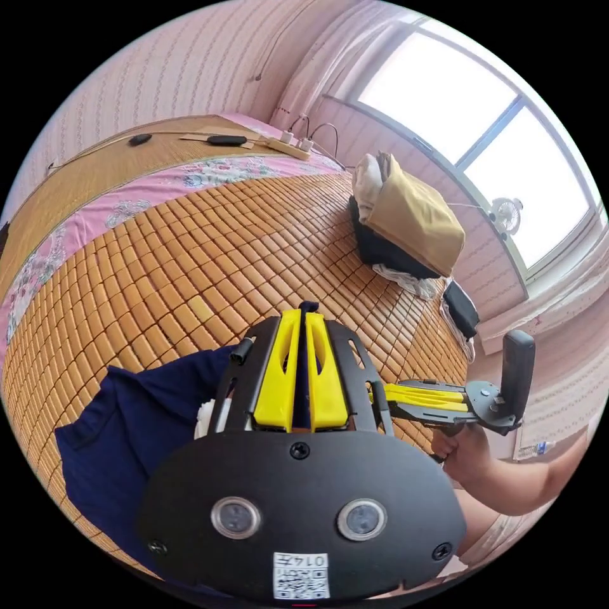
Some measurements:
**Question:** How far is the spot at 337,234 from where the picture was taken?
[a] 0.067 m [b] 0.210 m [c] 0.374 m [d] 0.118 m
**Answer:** [c] 0.374 m

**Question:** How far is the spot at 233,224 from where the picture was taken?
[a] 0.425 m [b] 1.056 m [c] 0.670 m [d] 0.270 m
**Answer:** [d] 0.270 m

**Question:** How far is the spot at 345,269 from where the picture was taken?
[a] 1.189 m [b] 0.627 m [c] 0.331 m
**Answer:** [c] 0.331 m

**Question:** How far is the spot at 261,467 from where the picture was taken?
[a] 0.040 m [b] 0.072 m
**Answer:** [a] 0.040 m

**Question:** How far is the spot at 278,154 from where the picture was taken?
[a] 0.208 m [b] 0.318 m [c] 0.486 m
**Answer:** [c] 0.486 m

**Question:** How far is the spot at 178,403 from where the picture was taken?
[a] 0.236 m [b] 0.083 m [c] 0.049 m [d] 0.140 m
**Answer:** [d] 0.140 m

